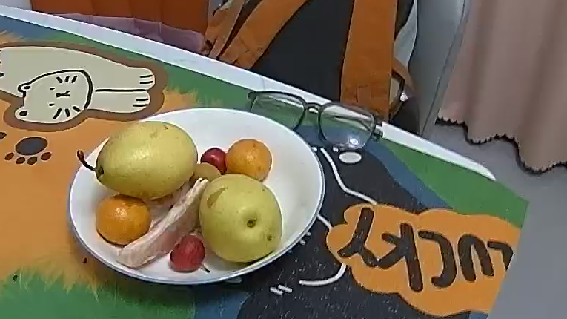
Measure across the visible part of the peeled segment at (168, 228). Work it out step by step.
Real span: about 7.6 cm
Edges: (127, 267), (201, 199)
Span in pixels = sqrt((201 - 127)^2 + (267 - 199)^2) = 100 px
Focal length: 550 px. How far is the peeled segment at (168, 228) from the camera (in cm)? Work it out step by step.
Distance = focal length * real span / span in pixels = 550 * 7.6 / 100 = 41.8 cm
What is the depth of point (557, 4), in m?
1.275
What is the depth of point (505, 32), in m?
1.422
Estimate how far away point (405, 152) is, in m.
0.520
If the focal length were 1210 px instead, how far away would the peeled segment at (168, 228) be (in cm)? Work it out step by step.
Distance = focal length * real span / span in pixels = 1210 * 7.6 / 100 = 92.0 cm
